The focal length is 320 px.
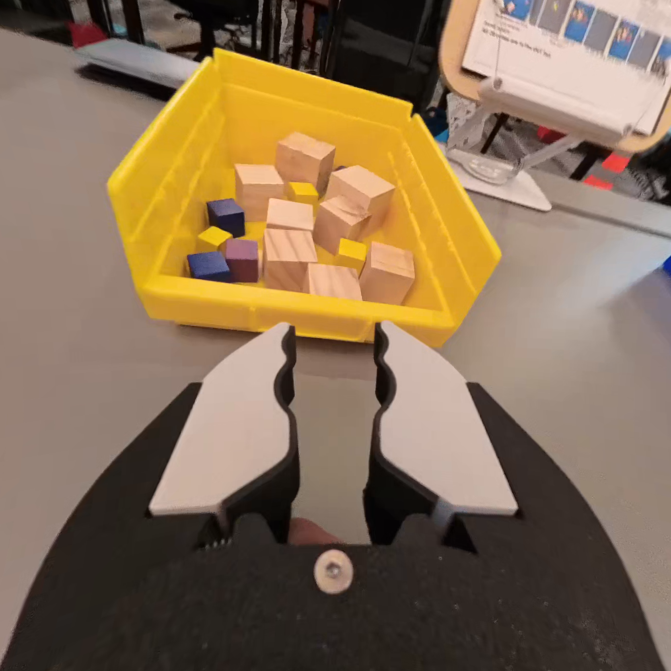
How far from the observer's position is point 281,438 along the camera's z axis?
0.245 ft

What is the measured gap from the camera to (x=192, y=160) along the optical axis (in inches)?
10.19

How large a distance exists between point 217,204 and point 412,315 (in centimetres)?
20.2

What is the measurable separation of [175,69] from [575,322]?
2.031 feet

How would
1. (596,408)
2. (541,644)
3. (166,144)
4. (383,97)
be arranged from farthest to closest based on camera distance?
(383,97)
(596,408)
(166,144)
(541,644)

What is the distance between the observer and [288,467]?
6.9 centimetres

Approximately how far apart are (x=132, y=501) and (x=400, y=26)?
1838 millimetres

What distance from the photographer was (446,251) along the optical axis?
24.6 cm

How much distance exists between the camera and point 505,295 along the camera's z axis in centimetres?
35.5

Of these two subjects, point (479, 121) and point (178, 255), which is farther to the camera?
point (479, 121)

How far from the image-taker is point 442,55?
0.405 metres

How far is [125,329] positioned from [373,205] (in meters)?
0.241

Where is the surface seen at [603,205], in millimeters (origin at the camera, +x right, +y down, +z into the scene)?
(521, -250, 632)

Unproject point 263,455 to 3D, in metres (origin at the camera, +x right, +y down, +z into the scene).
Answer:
(-0.016, 0.027, 0.070)

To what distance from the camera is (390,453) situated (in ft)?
0.233

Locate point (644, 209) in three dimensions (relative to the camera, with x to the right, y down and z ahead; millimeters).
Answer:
(646, -260, 677)

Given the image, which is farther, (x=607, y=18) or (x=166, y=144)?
(x=607, y=18)

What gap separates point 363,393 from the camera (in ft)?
0.759

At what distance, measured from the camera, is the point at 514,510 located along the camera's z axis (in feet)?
0.195

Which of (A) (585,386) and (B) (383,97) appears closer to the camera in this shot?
(A) (585,386)

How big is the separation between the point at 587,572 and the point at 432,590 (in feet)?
0.090

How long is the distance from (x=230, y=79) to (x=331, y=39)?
1460 millimetres

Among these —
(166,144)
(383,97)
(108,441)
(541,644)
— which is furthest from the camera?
(383,97)
